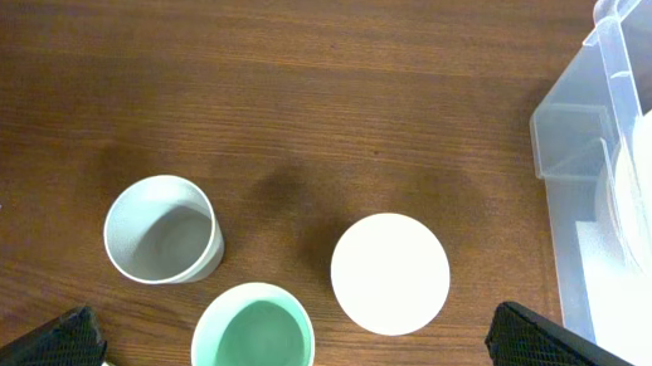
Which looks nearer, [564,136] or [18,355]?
[18,355]

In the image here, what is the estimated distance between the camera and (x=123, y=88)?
0.416 meters

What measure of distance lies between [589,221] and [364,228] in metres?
0.220

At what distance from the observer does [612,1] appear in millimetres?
288

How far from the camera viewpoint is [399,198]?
0.378 meters

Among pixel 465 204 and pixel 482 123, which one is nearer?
pixel 465 204

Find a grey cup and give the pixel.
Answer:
(164, 228)

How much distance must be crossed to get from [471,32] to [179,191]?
344mm

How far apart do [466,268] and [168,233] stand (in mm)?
262

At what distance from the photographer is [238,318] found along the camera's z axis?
31.8 cm

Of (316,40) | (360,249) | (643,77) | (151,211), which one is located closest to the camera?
(360,249)

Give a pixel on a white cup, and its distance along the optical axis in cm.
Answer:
(390,273), 26.9 cm

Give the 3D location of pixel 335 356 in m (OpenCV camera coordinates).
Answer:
(0.007, 0.140, 0.331)

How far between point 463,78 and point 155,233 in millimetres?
332

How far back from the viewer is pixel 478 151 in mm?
396

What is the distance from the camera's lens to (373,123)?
0.405 metres

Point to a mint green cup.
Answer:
(252, 345)

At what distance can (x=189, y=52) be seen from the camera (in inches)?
17.02

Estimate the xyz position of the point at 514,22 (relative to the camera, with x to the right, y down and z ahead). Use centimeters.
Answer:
(20.1, -17.3, 45.0)

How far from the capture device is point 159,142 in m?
0.394
